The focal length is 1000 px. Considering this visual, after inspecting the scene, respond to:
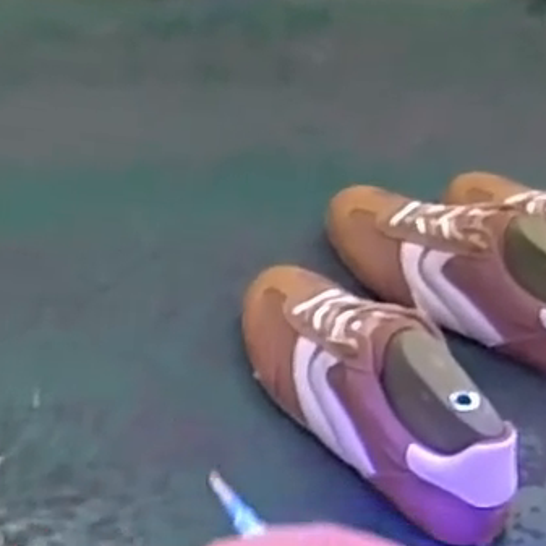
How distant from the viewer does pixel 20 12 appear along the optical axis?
119.2cm

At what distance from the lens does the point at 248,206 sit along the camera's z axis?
2.853 feet

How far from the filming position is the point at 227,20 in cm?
119.9

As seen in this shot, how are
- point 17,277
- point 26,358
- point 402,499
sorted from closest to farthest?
point 402,499 → point 26,358 → point 17,277

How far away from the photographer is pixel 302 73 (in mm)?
1097

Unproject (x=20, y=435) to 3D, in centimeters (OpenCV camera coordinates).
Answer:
(-16.5, 10.6, 67.7)

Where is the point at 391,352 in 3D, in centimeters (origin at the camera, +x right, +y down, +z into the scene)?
(7.4, 5.0, 62.4)

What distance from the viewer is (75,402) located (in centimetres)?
70.0

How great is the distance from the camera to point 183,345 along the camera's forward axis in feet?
2.421

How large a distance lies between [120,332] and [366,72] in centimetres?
52.4

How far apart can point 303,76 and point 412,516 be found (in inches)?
23.65

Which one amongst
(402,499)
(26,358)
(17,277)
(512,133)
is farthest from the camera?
(512,133)

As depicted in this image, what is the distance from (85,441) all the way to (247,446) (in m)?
0.106

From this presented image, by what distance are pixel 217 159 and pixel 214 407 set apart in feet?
0.973

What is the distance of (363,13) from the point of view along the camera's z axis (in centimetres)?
120.5

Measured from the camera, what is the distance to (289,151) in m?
0.958

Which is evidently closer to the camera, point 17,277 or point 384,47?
point 17,277

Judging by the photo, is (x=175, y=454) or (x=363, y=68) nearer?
(x=175, y=454)

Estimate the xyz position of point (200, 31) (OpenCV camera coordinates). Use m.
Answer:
(-0.081, -0.270, 1.122)

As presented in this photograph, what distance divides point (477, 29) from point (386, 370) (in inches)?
27.73

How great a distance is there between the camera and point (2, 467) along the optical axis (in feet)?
2.160

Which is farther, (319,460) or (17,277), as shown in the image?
(17,277)

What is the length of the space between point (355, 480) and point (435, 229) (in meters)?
0.219
